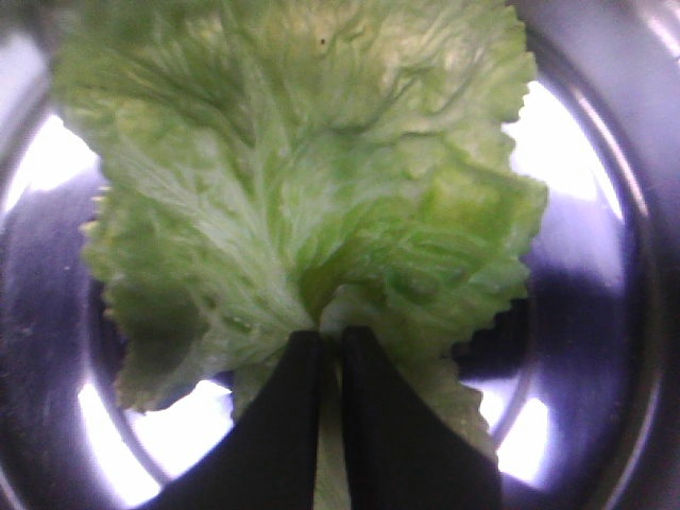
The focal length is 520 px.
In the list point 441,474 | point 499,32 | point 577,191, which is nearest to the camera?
point 441,474

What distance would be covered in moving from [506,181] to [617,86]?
4.1 centimetres

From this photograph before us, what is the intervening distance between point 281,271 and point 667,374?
0.10m

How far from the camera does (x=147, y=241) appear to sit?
0.427 feet

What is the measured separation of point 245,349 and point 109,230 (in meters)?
0.04

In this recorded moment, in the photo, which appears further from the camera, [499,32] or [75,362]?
[75,362]

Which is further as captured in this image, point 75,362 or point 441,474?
point 75,362

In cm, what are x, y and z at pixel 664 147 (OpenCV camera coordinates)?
(8.0, -2.0, 12.5)

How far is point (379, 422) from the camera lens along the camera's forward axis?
79mm

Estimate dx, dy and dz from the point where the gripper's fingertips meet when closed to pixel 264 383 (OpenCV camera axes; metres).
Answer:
(-0.016, 0.007, 0.009)

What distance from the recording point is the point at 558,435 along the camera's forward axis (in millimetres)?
133

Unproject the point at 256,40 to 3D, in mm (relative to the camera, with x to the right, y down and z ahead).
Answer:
(-15, -42, 116)

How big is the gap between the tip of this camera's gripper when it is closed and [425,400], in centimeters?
2.8

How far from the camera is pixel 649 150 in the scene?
0.13 meters

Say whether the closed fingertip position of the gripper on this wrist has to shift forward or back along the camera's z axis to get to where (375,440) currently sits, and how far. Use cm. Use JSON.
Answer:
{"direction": "back", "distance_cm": 4.7}

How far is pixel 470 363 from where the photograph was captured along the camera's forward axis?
144mm

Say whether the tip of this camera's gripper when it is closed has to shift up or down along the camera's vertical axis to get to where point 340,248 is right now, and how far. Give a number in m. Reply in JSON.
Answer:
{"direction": "up", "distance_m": 0.026}

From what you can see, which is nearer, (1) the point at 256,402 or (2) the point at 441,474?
(2) the point at 441,474

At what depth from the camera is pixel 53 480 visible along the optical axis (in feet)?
0.45

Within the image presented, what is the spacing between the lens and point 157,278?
0.13m

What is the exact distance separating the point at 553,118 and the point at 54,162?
0.463 feet

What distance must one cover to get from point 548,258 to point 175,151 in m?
0.10

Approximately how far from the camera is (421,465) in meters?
0.07

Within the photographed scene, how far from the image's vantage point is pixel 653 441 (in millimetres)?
126

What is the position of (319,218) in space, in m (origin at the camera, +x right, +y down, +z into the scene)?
(-0.002, -0.003, 0.119)

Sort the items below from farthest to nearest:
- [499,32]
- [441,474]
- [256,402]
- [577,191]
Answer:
[577,191] > [499,32] > [256,402] > [441,474]
